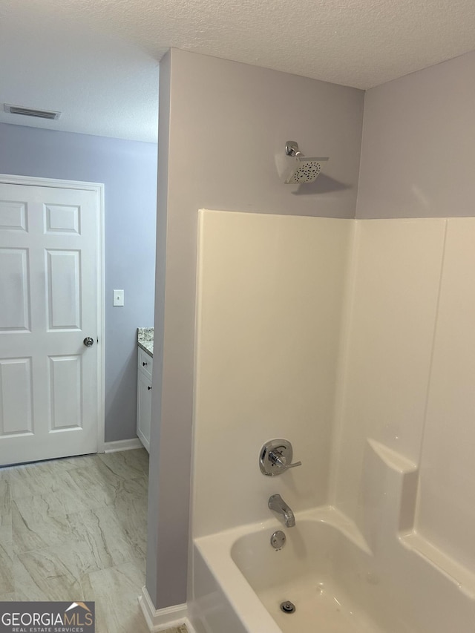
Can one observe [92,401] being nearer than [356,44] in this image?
No

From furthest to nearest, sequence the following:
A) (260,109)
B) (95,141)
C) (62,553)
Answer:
(95,141) → (62,553) → (260,109)

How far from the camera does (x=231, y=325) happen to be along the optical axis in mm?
2006

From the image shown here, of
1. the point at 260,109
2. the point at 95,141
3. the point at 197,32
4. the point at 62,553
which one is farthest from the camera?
the point at 95,141

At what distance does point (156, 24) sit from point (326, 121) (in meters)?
0.85

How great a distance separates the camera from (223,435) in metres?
2.07

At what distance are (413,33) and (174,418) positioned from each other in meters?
1.62

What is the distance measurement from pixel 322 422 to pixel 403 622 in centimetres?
84

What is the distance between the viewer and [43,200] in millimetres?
3234

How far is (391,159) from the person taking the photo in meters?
2.04

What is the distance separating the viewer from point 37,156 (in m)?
3.17

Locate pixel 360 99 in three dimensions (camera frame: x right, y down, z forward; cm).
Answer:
(55, -97, 217)

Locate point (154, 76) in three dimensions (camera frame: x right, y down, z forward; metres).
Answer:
(-0.35, -1.02, 2.05)

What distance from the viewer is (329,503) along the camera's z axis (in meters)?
2.40

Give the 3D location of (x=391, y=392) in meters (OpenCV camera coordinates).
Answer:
(0.65, 0.32, 2.05)

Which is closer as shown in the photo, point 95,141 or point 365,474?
point 365,474

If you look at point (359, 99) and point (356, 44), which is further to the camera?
point (359, 99)

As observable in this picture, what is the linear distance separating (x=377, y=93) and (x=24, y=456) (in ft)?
10.5

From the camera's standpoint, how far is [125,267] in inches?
140

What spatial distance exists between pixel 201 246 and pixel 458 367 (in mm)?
1058

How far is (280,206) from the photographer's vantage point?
6.73 ft

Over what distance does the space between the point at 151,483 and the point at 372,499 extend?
0.96 meters

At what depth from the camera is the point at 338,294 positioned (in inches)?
88.3
